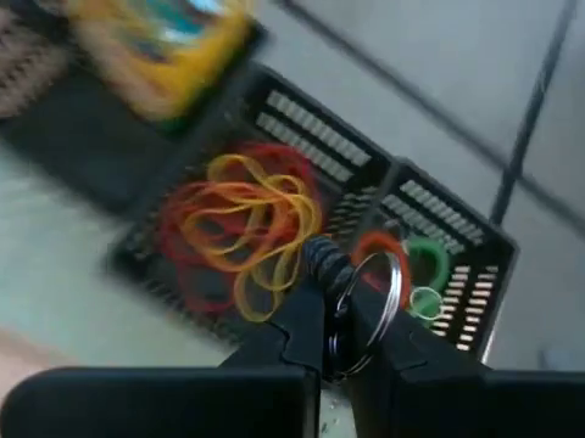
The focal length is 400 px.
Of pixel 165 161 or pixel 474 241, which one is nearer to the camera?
pixel 165 161

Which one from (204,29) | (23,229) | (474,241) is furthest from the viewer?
(474,241)

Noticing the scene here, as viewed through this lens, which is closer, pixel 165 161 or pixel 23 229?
pixel 23 229

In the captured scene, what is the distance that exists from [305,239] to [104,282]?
0.128 metres

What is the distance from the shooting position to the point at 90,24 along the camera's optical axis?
8.28 inches

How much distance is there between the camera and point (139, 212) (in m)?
0.203

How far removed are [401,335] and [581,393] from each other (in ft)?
0.118

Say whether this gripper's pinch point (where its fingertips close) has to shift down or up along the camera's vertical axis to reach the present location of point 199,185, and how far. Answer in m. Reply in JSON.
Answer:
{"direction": "up", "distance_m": 0.041}

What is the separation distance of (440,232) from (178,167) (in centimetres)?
19.8

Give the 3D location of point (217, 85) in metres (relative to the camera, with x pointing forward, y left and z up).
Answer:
(0.241, 0.046, 0.081)

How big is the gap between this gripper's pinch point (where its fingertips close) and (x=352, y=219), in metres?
0.149

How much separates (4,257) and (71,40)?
0.136 meters

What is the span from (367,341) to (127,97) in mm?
243

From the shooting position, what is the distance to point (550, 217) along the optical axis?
0.763 metres

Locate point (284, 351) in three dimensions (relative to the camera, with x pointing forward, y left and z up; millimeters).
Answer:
(64, 1, -21)

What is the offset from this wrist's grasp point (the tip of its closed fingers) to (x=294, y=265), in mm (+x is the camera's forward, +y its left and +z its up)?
(160, 11, -13)

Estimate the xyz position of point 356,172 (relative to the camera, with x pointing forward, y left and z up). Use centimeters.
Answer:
(27.8, -4.5, 3.3)

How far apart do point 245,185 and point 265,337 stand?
0.654 ft

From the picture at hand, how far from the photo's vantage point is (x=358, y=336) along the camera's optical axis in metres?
0.078

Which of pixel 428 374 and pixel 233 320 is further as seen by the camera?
pixel 233 320

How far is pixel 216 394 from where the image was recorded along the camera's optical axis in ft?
0.112

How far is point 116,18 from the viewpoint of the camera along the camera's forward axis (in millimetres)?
193

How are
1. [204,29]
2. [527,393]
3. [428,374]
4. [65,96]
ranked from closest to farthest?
[527,393]
[428,374]
[204,29]
[65,96]

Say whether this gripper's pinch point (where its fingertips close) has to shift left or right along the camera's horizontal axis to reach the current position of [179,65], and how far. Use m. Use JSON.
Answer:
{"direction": "left", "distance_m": 0.068}

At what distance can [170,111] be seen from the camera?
0.762 feet

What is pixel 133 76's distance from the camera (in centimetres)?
22.7

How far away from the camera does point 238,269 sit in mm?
259
